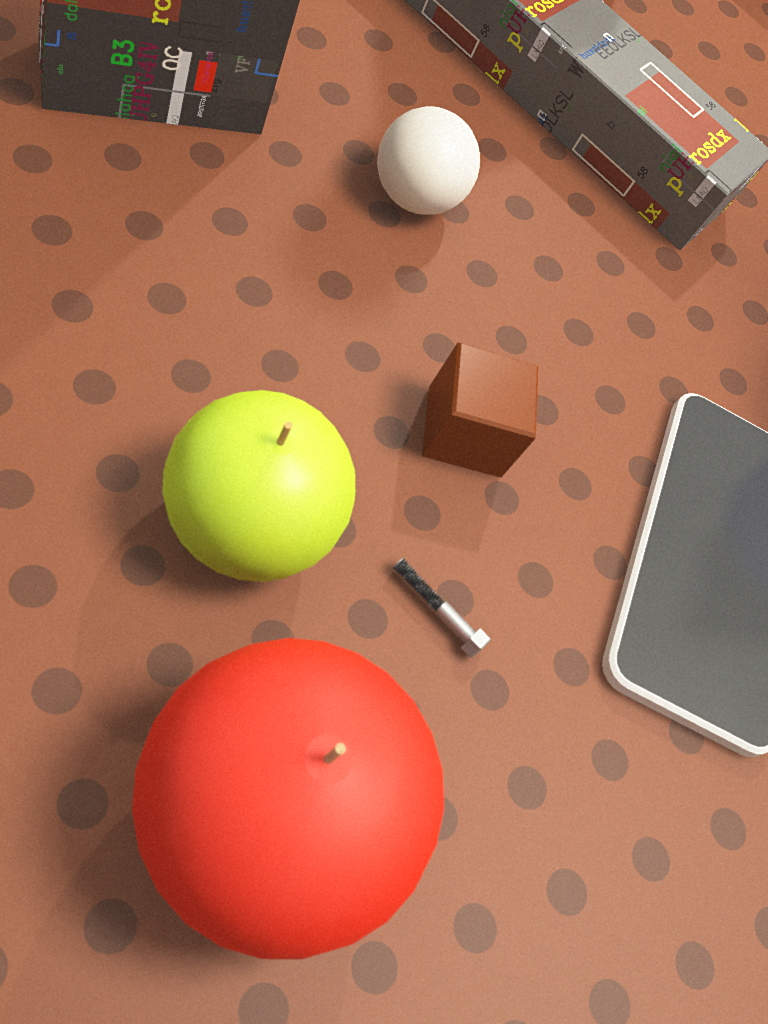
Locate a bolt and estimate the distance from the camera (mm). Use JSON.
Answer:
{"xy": [444, 611], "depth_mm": 354}

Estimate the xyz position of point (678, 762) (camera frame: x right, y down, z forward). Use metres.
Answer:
(0.104, 0.089, 0.365)

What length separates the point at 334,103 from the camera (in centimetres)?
46.0

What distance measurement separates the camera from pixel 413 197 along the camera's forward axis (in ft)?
1.382

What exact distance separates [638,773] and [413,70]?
335 millimetres

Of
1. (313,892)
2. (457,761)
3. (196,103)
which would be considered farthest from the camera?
(196,103)

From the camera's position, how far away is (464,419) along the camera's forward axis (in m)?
0.364

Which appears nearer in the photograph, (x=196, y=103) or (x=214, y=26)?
(x=214, y=26)

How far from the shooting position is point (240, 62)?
0.401 meters

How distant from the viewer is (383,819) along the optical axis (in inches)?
9.74

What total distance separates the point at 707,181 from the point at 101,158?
262 millimetres

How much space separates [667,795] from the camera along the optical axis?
358mm

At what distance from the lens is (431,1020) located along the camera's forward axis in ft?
0.985

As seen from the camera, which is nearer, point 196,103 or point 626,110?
point 196,103

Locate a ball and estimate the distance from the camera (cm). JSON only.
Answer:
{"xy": [428, 160], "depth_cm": 41.0}

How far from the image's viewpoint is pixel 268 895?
9.43 inches

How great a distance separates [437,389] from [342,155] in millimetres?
128

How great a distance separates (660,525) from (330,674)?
0.188 meters

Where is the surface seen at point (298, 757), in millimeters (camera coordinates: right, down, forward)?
(-20, 58, 244)
